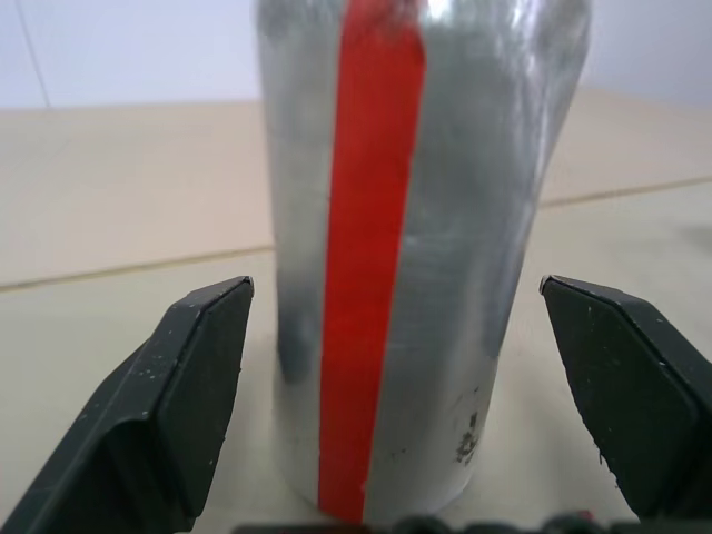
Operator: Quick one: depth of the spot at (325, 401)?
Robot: 7.7 cm
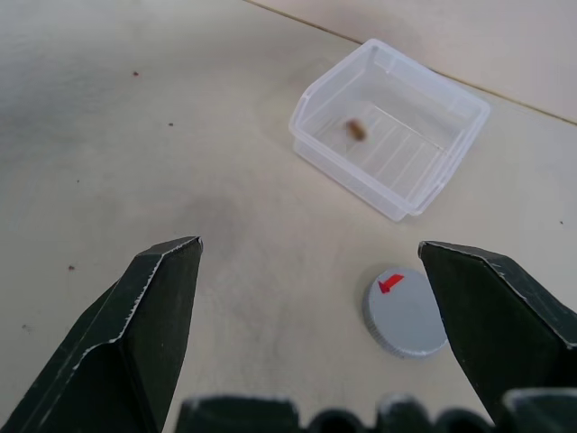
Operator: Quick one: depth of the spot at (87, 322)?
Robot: 6.1 cm
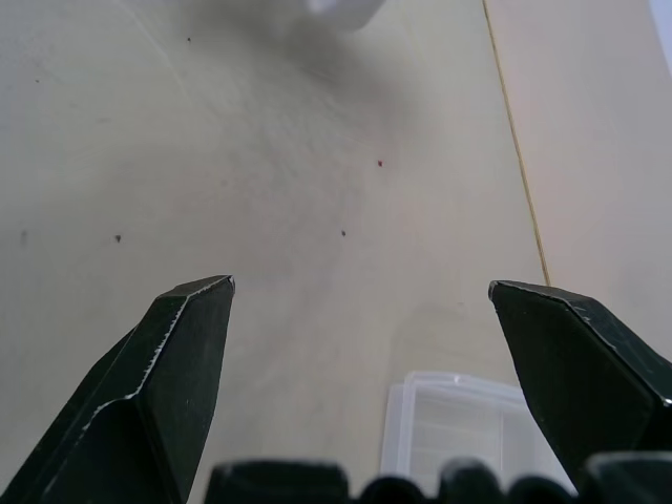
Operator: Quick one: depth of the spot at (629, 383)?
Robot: 6.1 cm
